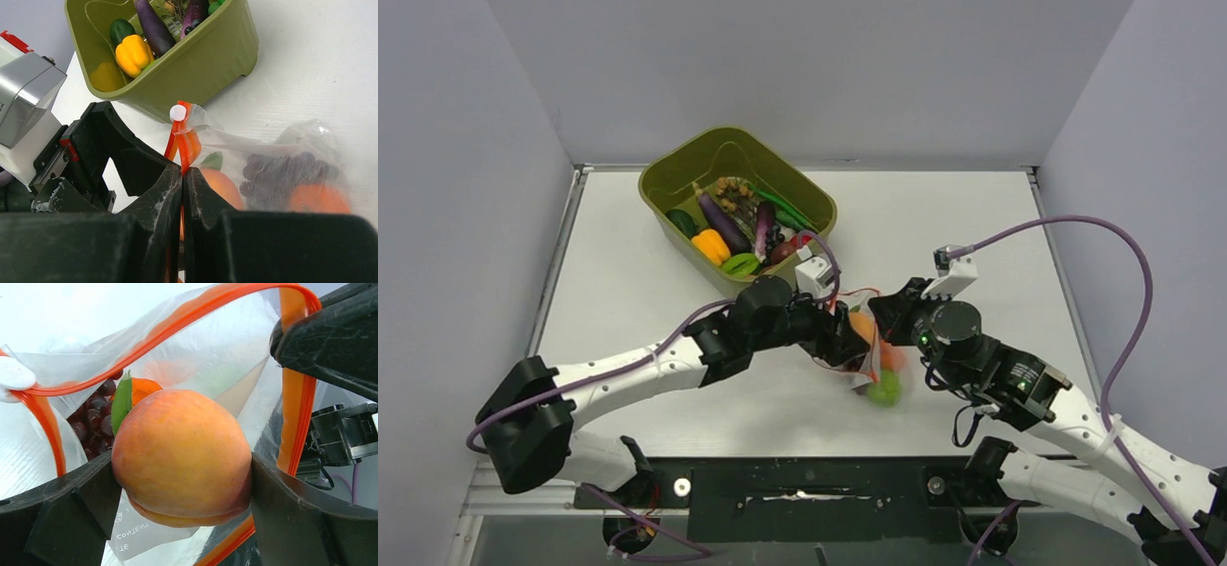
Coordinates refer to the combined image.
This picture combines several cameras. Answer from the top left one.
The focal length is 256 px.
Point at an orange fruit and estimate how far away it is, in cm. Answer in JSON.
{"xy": [316, 199], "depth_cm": 32.5}
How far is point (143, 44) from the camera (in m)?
0.501
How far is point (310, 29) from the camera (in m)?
0.422
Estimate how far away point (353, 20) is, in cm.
39.3
